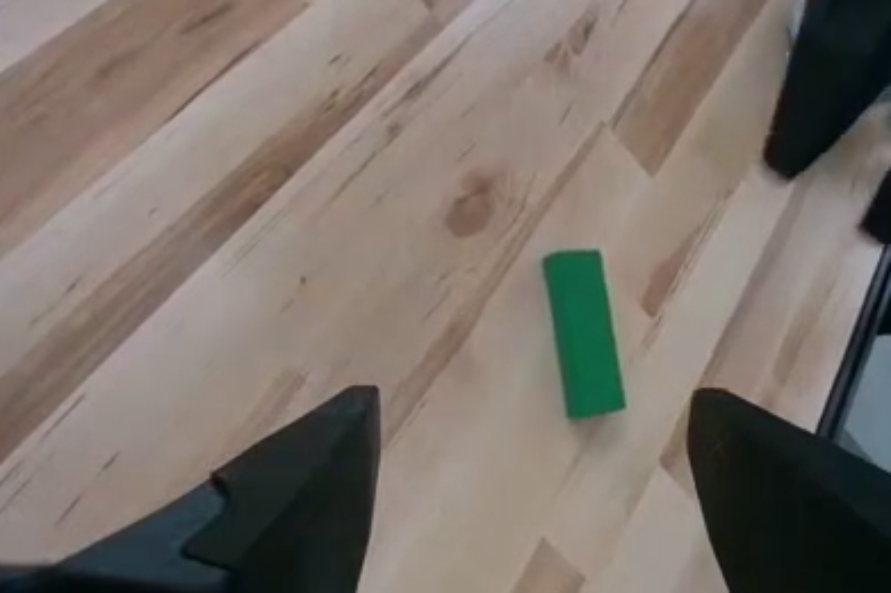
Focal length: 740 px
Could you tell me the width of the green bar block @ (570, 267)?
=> 2.6 centimeters
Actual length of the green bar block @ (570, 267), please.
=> 7.6 centimeters
